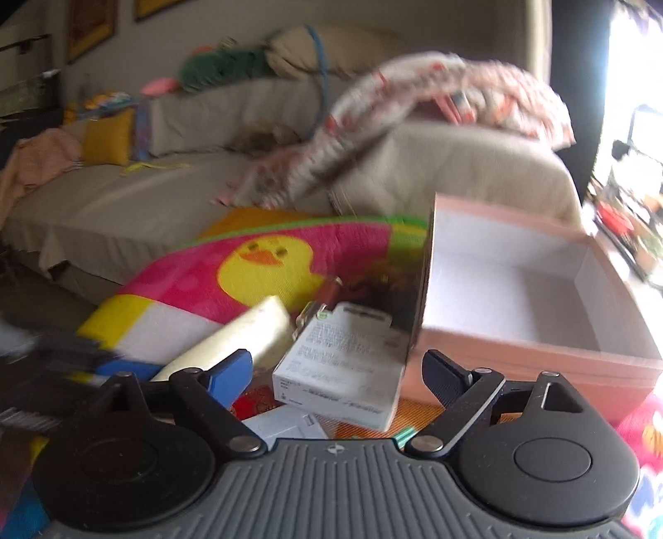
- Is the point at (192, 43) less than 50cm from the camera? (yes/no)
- no
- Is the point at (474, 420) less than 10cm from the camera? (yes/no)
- yes
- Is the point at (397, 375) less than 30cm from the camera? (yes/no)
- yes
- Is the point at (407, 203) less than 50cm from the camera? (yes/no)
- yes
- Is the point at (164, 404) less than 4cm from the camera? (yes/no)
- no
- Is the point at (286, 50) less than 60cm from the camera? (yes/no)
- no
